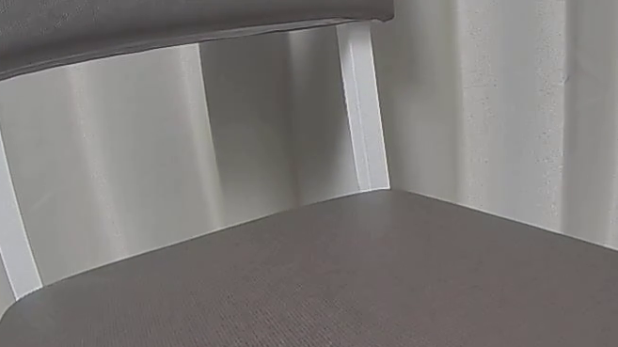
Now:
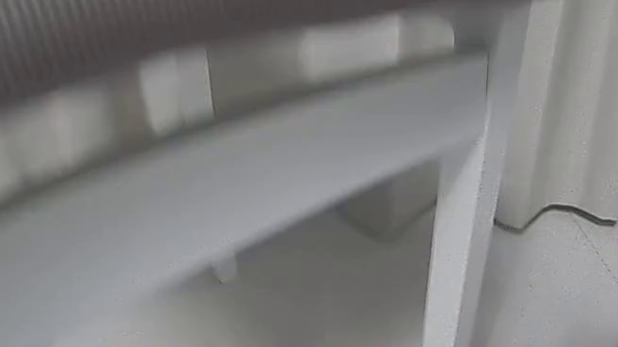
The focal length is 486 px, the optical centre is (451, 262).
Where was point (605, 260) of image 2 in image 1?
out of view
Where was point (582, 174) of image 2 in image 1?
out of view
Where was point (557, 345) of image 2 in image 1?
out of view
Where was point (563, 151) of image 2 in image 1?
out of view
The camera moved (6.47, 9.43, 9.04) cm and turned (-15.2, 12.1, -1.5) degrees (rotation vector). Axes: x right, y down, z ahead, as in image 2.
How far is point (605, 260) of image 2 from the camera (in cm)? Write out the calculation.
In image 1: out of view, so can't triangulate
Depth ≈ 75.5 cm
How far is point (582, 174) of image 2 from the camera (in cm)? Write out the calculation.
In image 1: out of view, so can't triangulate
Depth ≈ 75.7 cm
